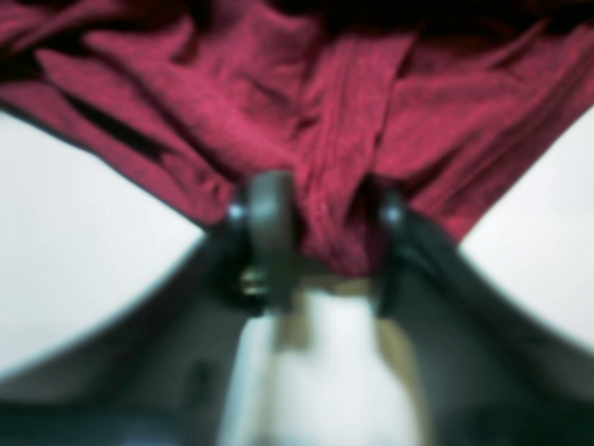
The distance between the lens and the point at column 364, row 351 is 0.119 m.
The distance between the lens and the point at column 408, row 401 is 0.116 m.
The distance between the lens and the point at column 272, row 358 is 0.119 m.
